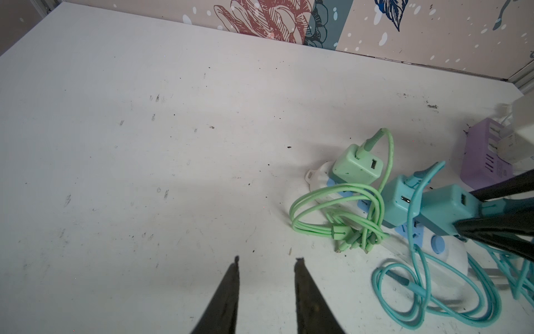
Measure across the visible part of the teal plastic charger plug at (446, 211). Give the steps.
Physical span: about 5.0 cm
Opposite edges: (433, 232), (461, 188)
Span in pixels = sqrt((461 - 433)^2 + (232 - 188)^2) = 52 px
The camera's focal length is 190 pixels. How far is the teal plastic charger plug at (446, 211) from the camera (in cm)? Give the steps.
Distance from the camera = focal length * physical span / span in pixels = 190 * 5.0 / 52 = 18.3 cm
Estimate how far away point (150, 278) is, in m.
0.183
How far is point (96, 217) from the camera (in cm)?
20.0
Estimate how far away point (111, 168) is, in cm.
22.8
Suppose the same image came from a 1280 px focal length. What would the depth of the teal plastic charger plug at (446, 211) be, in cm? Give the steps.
Distance from the camera = focal length * physical span / span in pixels = 1280 * 5.0 / 52 = 123.1 cm
